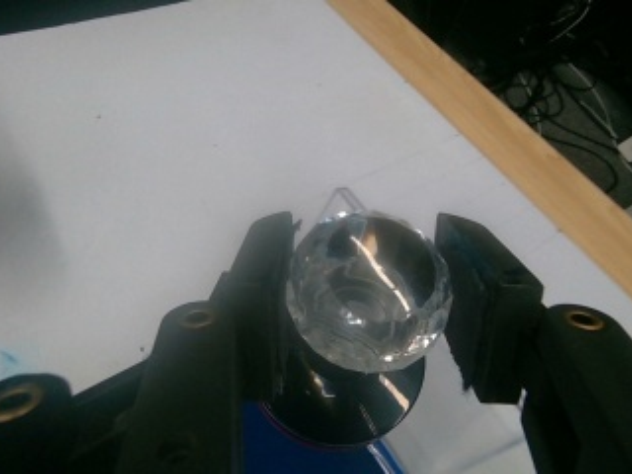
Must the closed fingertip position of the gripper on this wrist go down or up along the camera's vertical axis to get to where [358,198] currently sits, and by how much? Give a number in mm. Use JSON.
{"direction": "up", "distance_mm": 36}

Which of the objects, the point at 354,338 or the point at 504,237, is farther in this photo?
the point at 504,237

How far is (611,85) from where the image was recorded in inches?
63.26

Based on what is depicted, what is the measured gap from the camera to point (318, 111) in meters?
0.379

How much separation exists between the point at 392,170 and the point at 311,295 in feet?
0.912

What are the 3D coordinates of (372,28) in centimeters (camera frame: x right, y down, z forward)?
(6.5, -23.9, 48.8)

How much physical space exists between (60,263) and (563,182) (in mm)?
418

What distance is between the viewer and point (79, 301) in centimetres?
26.3

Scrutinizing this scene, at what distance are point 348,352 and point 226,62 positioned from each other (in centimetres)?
37.5

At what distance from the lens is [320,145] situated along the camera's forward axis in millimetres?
357

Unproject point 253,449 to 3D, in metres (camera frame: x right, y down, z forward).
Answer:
(-0.031, 0.107, 0.217)

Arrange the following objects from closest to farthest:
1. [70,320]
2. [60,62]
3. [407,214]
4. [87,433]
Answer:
[87,433] < [70,320] < [407,214] < [60,62]

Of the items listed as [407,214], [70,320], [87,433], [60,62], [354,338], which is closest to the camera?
[87,433]

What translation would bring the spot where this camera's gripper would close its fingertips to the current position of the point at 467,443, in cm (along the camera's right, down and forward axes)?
(7.5, 11.3, 13.2)

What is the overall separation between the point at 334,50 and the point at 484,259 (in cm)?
39.7

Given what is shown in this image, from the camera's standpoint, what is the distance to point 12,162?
0.310m

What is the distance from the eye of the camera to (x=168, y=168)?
32.4 centimetres

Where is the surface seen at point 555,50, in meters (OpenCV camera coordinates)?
(0.917, -0.713, 1.599)

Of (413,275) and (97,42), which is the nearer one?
(413,275)

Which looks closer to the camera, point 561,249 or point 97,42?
point 561,249

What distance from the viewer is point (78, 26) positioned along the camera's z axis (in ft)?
1.311

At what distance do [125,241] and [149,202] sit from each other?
3.4cm

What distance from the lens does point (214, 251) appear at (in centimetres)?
29.1

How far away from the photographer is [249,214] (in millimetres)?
311

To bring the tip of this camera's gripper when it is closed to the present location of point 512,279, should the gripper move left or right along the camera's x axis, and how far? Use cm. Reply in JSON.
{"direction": "right", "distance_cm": 2.3}

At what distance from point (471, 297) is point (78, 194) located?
0.977 feet

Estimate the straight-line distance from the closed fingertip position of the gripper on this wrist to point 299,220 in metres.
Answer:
0.196
